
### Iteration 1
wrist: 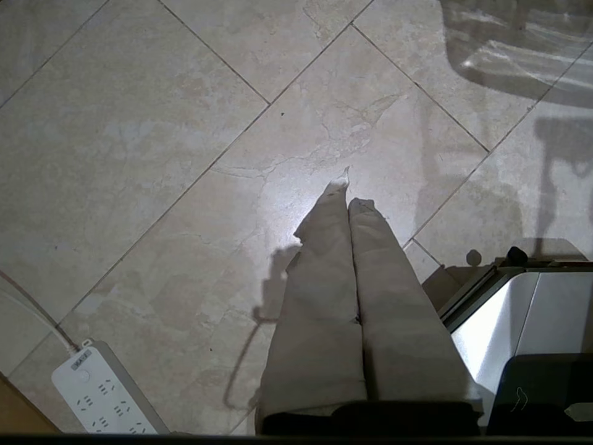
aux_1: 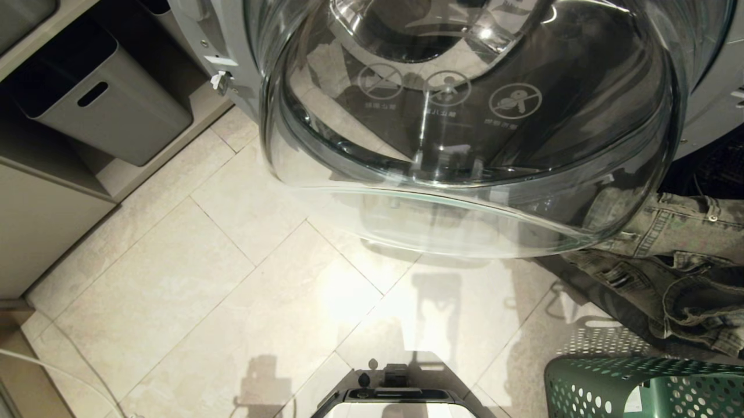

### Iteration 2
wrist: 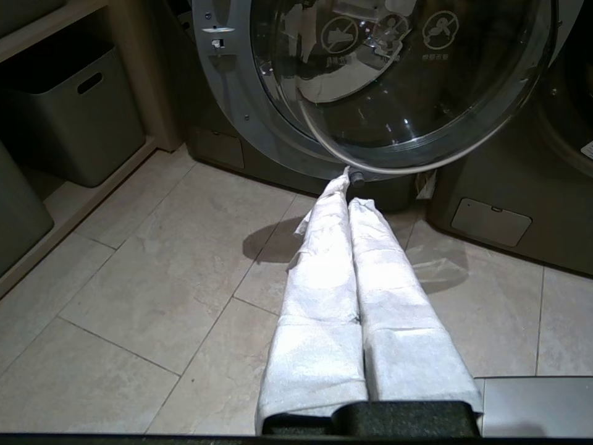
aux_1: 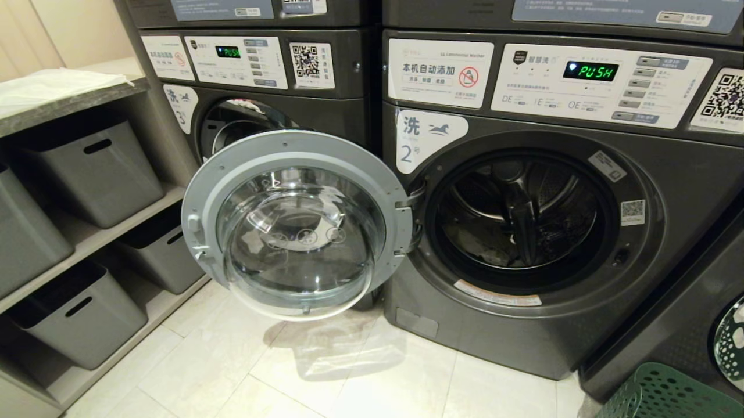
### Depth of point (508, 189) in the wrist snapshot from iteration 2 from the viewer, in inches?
34.5 in

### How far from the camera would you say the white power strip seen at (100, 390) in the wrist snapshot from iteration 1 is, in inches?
26.9 in

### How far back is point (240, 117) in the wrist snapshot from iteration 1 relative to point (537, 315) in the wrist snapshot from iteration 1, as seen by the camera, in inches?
10.9 in

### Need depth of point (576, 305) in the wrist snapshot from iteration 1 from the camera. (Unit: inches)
17.2 in

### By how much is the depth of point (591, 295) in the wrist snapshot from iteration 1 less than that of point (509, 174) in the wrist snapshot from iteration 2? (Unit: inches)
16.2 in

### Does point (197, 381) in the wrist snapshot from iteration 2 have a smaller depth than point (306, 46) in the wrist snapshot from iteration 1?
No

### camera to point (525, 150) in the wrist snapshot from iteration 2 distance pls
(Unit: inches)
31.5 in

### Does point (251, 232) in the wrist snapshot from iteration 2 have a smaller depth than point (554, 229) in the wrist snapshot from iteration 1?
No

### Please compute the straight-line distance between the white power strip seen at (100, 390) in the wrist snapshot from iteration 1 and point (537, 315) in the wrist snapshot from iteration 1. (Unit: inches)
26.4 in

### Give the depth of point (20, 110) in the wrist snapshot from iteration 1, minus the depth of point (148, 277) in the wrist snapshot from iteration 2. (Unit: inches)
-10.4 in

